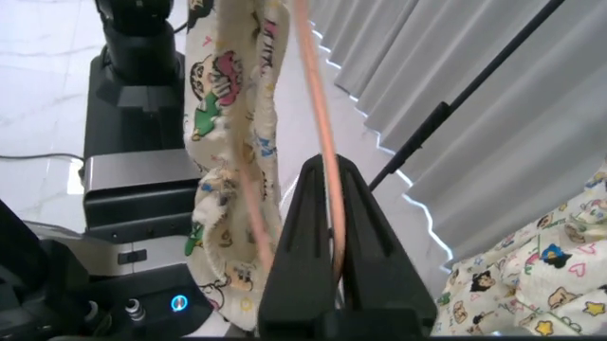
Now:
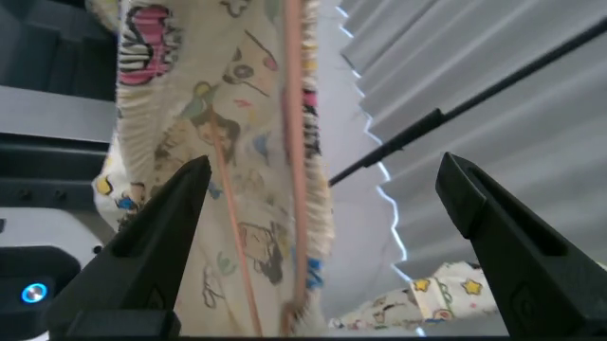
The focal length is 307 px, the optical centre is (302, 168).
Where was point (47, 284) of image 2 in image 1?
[187, 295]
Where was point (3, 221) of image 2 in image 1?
[145, 250]
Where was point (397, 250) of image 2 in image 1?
[442, 251]
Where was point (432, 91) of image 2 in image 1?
[430, 94]
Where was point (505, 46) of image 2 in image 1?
[483, 37]
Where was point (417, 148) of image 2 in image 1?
[431, 148]
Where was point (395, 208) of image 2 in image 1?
[427, 212]
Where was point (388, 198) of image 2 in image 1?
[417, 203]
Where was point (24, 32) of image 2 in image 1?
[119, 114]
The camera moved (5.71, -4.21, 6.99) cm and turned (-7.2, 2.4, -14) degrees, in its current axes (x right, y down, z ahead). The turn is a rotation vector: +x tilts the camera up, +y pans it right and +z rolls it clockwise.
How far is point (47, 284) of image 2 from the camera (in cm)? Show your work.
Match in image 1: (187, 295)
Lens distortion: too large to triangulate
Estimated depth ~ 25.7 cm
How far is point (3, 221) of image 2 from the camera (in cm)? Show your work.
Match in image 1: (145, 250)
Lens distortion: too large to triangulate
Estimated depth ~ 25.3 cm
